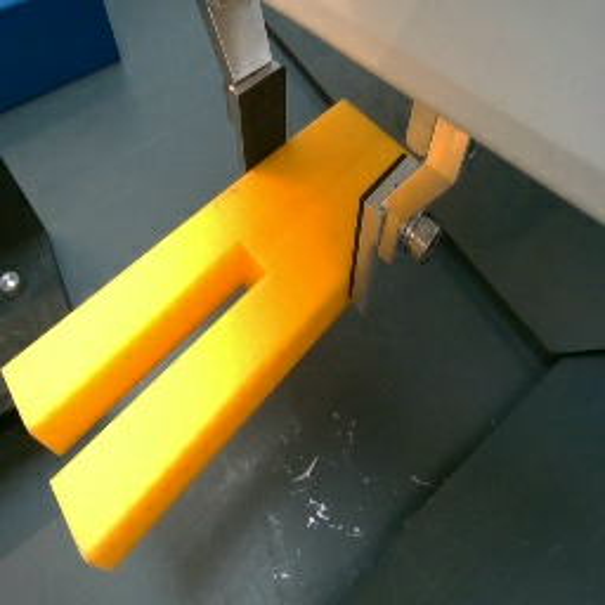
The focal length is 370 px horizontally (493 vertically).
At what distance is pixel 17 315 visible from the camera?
0.654 ft

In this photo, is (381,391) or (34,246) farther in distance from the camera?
(34,246)

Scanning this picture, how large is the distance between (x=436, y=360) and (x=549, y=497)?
71 millimetres

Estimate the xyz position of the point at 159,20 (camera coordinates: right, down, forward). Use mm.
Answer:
(-126, -196, 338)

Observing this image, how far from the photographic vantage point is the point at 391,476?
0.175 m

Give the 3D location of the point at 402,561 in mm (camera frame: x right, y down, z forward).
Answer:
(42, 77, 145)

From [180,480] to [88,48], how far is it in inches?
11.61

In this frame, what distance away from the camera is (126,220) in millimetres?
238

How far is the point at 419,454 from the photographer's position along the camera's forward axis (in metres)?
0.179

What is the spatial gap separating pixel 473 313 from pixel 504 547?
10.5 centimetres

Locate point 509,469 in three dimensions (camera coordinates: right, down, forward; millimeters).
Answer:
(91, 53, 155)

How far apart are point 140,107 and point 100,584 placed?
245mm

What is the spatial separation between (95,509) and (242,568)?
0.254ft

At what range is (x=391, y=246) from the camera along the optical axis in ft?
0.382

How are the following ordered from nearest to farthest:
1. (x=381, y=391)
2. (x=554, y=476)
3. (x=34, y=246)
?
(x=554, y=476) < (x=381, y=391) < (x=34, y=246)

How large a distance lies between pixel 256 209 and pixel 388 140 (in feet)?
0.217

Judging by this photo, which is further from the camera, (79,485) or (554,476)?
(554,476)

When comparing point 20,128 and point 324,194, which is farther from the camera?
point 20,128

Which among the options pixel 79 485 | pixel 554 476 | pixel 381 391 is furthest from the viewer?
pixel 381 391

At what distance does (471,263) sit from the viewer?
0.712 ft

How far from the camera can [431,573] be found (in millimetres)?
137

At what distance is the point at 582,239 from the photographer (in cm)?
18.3

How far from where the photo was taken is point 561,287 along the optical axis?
188mm
